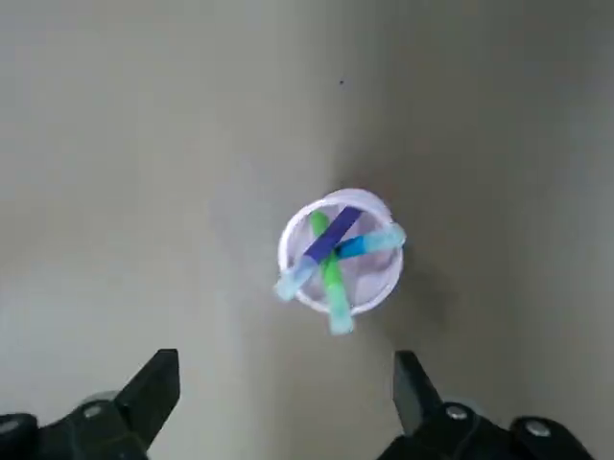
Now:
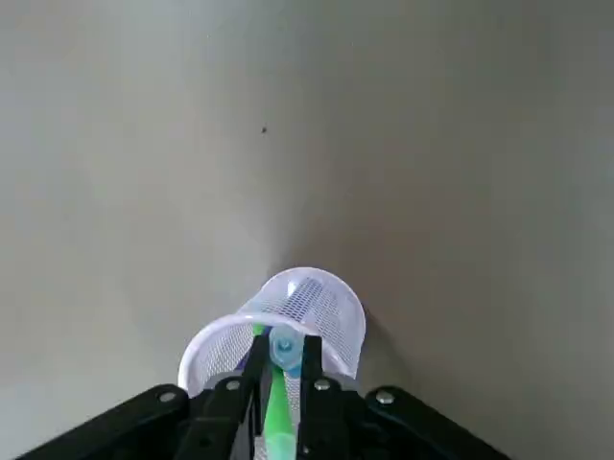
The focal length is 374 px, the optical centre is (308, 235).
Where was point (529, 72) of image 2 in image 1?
[535, 68]
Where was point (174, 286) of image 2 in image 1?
[245, 195]
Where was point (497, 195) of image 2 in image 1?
[499, 152]
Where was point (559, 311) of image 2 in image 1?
[528, 240]
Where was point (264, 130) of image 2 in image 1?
[340, 83]
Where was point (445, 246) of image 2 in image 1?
[457, 186]
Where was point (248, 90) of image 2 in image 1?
[331, 50]
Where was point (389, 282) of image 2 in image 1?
[413, 208]
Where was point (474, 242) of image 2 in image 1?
[478, 185]
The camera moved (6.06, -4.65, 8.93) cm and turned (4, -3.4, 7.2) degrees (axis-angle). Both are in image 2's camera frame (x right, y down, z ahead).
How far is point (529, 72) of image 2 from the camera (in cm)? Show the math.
Same point in image 1: (535, 68)
Lens distortion: small
Corrected for the turn = (535, 68) rotated by (-4, 3.4, -7.2) degrees = (537, 65)
Disparity in x = 537 - 529 = 8 px, too small to triangulate
Estimated depth ≈ 20.9 cm
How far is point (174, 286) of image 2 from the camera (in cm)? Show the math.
Same point in image 1: (245, 195)
Lens distortion: small
Corrected for the turn = (245, 195) rotated by (-4, 3.4, -7.2) degrees = (265, 228)
Disparity in x = 265 - 174 = 91 px
Pixels from centre = 265 - 308 = -43 px
Depth = (focal length * move right - pixels from centre * move ahead) / disparity = (374 * 6.06 - (-43) * 8.93) / 91 = (2266.44 - (-383.99)) / 91 = 2650.43 / 91 = 29.1 cm
